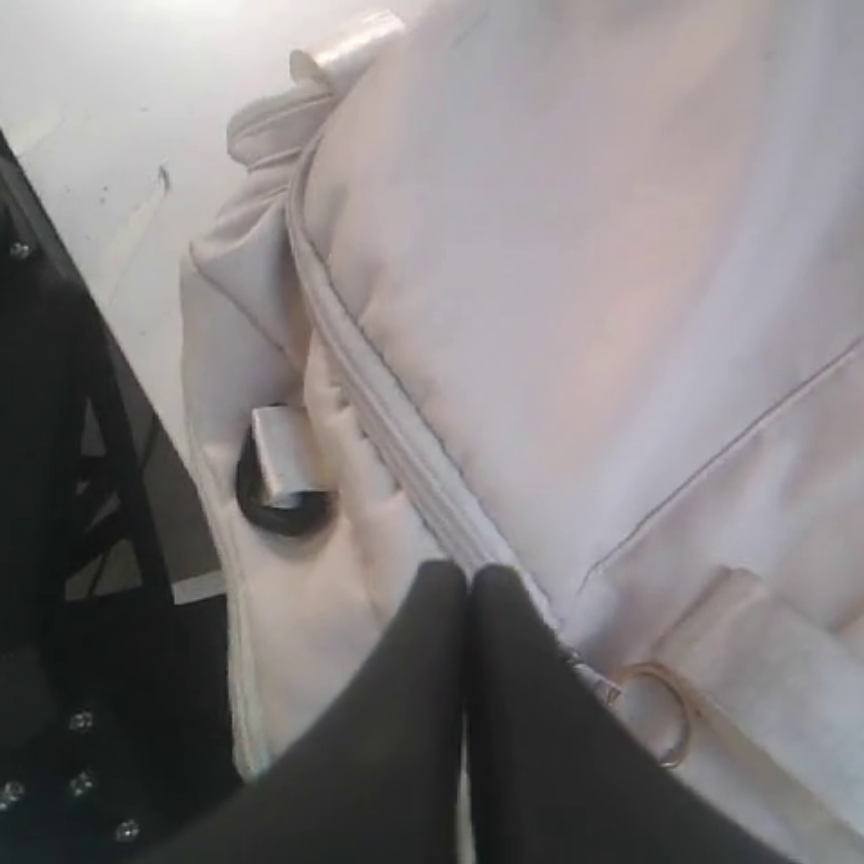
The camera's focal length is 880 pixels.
Operator: How far is the fingertip position from the main zipper located at (391,422), in centimetres? Return JSON.
Robot: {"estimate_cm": 14.1}
Operator: Side of the black buckle located at (278,488) with respect to the end effector: left or right? Return JSON.
Robot: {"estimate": "left"}
Operator: Give the along-axis distance from the fingertip plane to the black buckle located at (278,488). Give it in centimetres. Return JSON.
Robot: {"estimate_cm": 14.9}
